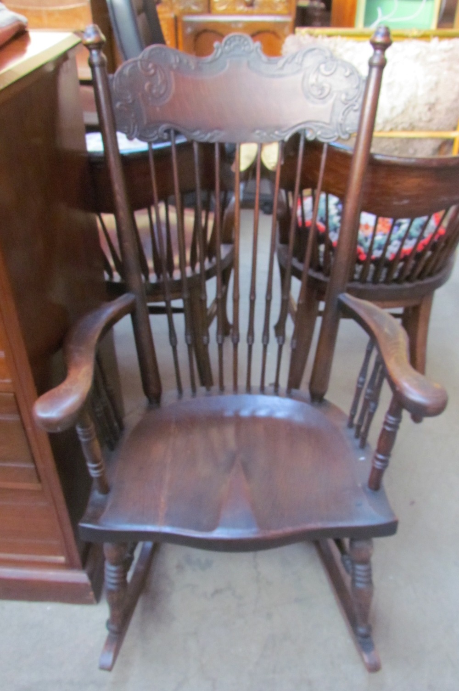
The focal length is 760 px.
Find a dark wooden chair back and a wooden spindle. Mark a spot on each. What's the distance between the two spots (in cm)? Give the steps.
Dark wooden chair back: at (235, 120), depth ~ 130.7 cm
Wooden spindle: at (183, 266), depth ~ 140.7 cm
Difference across the image ~ 26.0 cm
Depth difference = 140.7 - 130.7 = 10.0 cm
Distance = sqrt(difference across the image**2 + depth difference**2) = sqrt(26.0**2 + 10.0**2) = 27.9 cm
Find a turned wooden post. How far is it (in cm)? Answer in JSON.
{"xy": [124, 217], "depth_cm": 132.6}
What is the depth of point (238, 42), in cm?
127.5
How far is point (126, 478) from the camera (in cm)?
128.4
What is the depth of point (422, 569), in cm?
159.3
